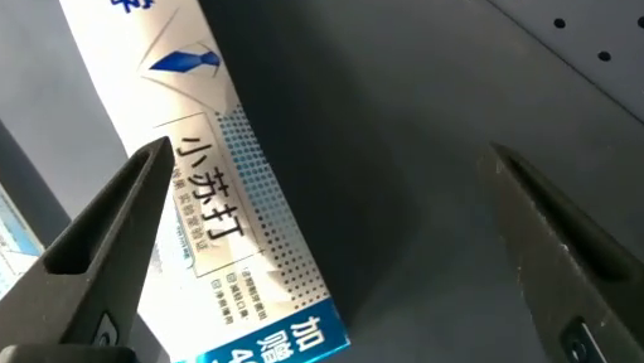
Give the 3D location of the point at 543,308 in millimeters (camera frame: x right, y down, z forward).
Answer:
(48, 28, 95)

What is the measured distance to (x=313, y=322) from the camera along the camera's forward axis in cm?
12.9

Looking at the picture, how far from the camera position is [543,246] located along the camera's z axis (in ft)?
0.31

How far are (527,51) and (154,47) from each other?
172 mm

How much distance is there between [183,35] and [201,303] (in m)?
0.10

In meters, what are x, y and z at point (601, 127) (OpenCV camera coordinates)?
(0.121, -0.023, 0.188)

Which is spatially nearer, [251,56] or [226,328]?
[226,328]

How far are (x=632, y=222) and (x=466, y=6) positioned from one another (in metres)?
0.12

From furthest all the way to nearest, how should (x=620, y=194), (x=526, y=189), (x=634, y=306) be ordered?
(x=620, y=194) > (x=526, y=189) > (x=634, y=306)

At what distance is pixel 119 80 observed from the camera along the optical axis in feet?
0.51

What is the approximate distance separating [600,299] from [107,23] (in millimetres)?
181

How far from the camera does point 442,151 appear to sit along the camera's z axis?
185mm

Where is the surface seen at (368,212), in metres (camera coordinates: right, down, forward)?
(0.019, 0.013, 0.179)

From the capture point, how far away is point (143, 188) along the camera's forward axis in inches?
3.90

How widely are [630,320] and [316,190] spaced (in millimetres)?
124

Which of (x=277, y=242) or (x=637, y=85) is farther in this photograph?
(x=637, y=85)

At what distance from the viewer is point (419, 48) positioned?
20.8cm

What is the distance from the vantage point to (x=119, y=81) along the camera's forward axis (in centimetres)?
15.5

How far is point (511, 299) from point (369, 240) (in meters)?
0.06

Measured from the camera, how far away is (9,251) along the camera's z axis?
0.474ft

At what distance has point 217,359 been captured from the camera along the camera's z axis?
0.12 metres

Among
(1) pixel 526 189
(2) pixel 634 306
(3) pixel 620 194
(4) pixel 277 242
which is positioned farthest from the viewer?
(3) pixel 620 194
